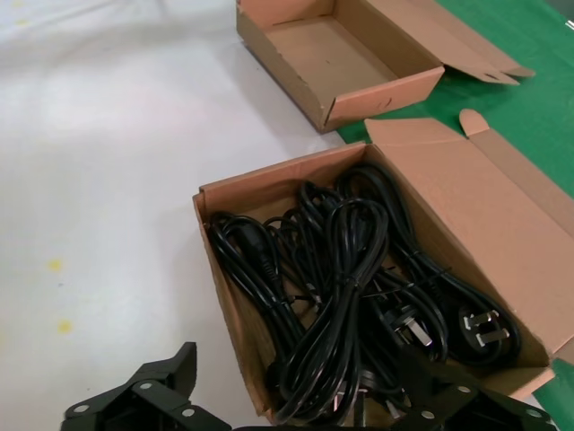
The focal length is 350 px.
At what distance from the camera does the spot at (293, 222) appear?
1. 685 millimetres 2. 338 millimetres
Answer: 2.
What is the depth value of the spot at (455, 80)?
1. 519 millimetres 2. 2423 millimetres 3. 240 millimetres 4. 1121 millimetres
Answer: 1.
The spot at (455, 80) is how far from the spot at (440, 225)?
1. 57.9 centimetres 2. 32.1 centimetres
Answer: 2.
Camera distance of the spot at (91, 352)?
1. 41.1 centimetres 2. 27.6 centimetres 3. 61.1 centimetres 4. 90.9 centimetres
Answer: 2.
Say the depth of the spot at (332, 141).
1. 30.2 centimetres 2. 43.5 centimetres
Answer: 2.
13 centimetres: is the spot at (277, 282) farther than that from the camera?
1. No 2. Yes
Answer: 2.
